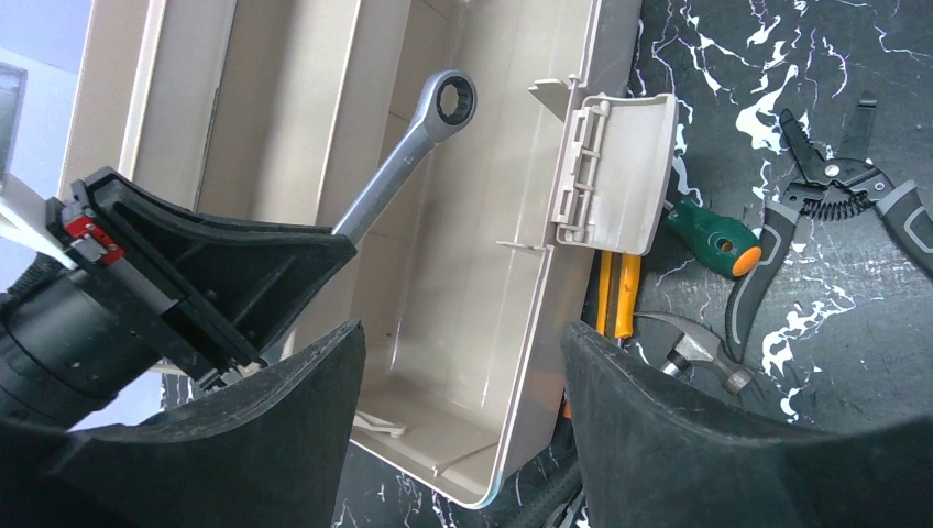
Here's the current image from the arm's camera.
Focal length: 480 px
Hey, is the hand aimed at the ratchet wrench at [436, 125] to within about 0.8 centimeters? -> No.
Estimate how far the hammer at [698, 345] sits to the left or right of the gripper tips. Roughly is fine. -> Right 16 centimeters.
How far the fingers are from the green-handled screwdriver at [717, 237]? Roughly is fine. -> 22 centimeters.
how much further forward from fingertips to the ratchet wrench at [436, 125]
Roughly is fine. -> 14 centimeters.
